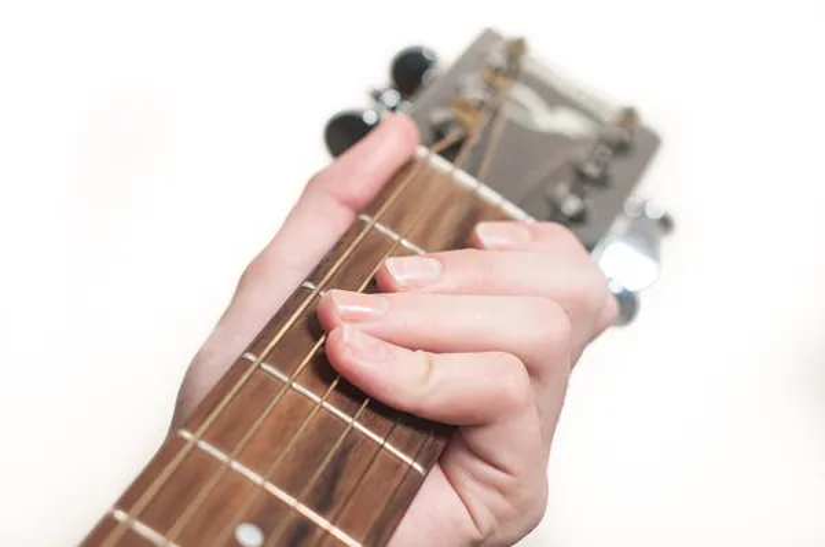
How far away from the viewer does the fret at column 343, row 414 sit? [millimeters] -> About 239 millimeters.
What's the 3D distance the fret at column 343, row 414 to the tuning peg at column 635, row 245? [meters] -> About 0.155 meters.
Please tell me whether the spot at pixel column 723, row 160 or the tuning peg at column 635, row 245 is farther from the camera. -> The spot at pixel column 723, row 160.
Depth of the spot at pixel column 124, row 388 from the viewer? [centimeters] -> About 34.3 centimeters.
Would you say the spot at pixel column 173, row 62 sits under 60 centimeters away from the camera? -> Yes.
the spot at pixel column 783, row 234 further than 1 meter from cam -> No.
